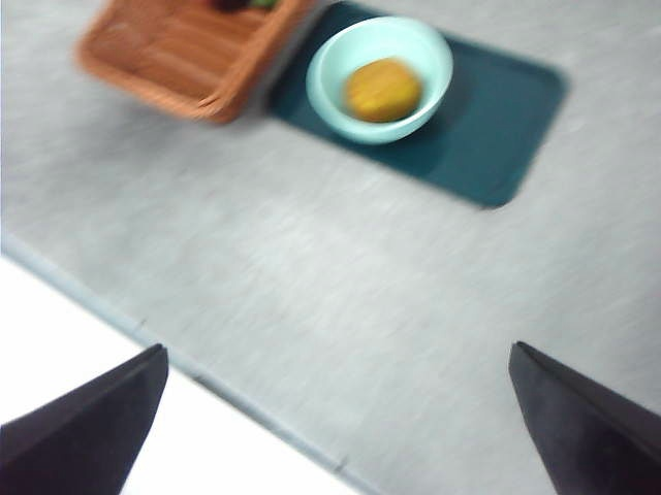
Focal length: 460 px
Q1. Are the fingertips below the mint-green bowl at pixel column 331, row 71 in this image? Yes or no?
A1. yes

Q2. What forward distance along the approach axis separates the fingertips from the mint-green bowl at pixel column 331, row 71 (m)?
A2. 0.360 m

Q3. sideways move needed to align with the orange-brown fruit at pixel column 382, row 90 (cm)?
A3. right by 3.9 cm

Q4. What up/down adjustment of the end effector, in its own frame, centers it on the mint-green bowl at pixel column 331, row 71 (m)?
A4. up by 0.067 m

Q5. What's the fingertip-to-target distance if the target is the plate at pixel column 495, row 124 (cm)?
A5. 37.5 cm

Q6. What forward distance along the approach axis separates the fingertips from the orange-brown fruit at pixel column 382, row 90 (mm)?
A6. 334 mm

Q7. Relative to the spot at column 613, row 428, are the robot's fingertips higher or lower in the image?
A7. higher

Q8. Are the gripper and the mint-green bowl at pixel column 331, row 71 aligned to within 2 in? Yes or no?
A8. no

